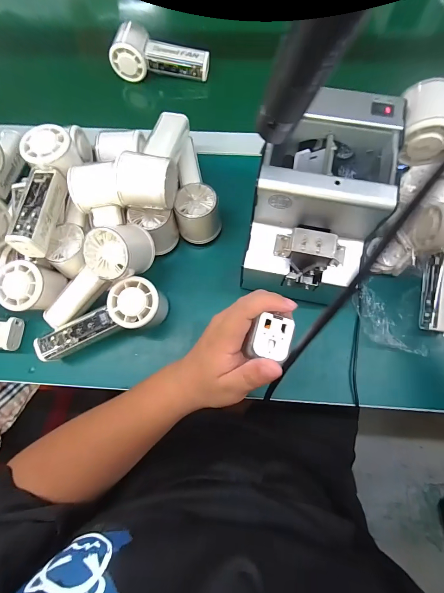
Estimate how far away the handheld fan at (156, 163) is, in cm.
36.4
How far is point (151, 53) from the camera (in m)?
0.453
